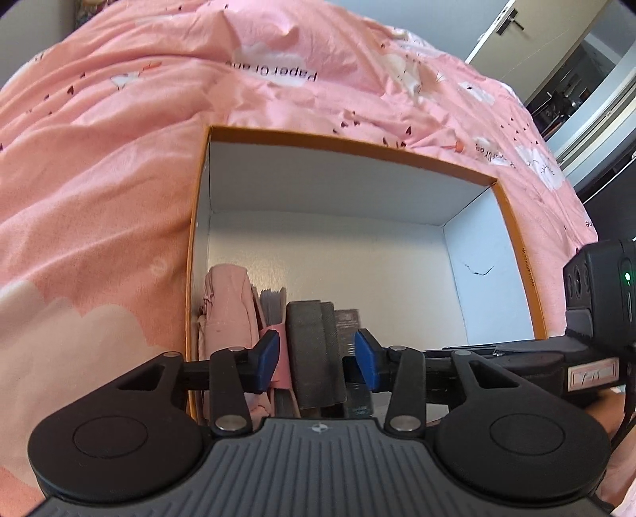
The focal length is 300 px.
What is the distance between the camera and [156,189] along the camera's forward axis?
0.650 ft

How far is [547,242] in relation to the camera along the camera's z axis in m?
0.317

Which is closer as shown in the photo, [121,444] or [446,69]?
[121,444]

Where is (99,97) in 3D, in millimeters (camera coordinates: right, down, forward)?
(-248, -191, 225)

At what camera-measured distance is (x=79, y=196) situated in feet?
0.479

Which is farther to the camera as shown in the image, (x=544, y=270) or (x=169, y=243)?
(x=544, y=270)

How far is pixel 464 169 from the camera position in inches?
10.36

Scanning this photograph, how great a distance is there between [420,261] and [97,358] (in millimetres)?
334

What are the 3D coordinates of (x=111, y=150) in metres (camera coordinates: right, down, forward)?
(-0.176, -0.098, 0.192)

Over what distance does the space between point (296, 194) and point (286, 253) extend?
60 millimetres

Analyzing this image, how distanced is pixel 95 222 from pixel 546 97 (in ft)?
17.039

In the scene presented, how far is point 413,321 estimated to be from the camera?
30.8 centimetres

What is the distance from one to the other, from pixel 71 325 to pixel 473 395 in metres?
0.185

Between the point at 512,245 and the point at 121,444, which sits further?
the point at 512,245

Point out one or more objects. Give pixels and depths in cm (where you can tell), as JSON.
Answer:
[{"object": "pink printed bed cover", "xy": [119, 158], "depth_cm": 18.8}, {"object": "dark grey case", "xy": [313, 338], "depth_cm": 19.5}, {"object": "dark handle", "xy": [512, 20]}, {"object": "pink pouch", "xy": [226, 302], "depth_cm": 17.6}, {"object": "orange-rimmed white box", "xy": [350, 149], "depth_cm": 22.9}]

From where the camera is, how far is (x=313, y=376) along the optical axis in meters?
0.185

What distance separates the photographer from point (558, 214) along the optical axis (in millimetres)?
587

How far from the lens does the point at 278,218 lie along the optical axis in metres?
0.307
